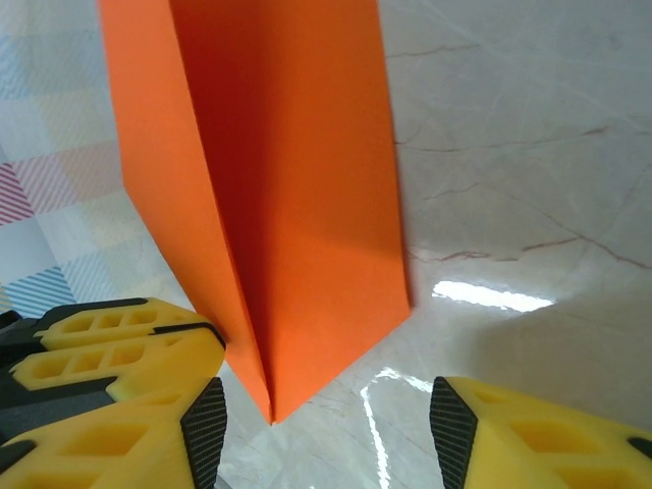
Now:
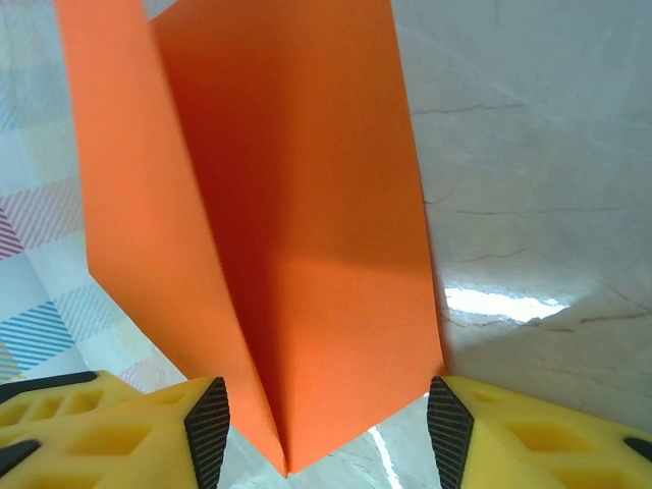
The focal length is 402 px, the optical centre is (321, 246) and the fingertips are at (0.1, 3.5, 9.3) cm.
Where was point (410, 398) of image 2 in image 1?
[380, 336]
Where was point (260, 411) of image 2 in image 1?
[251, 355]
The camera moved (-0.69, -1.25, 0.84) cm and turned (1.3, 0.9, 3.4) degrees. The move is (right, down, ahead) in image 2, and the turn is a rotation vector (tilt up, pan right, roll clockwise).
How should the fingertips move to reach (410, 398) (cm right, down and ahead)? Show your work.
Match in image 1: (380, 336)
Lens distortion: small
Corrected for the turn = (380, 336) rotated by (-1.3, -0.9, -3.4) degrees = (379, 342)
Parallax in y = 342 - 398 = -56 px
Pixels from centre = 342 - 246 = 96 px
Depth = (focal length * move down - pixels from centre * move ahead) / parallax = (402 * (-1.25) - 96 * 0.84) / (-56) = (-502.5 - 80.64) / (-56) = -583.14 / (-56) = 10.4 cm
Right of the camera = (x - centre x) * depth / focal length = (410 - 321) * 10.4 / 402 = 2.3 cm
Down from the camera = (y - centre y) * depth / focal length = (398 - 246) * 10.4 / 402 = 3.9 cm
From the fingertips = (right, down, depth) - fingertips = (2.3, 3.9, 10.4) - (0.1, 3.5, 9.3) = (2.2, 0.4, 1.1) cm
Between the fingers? maybe
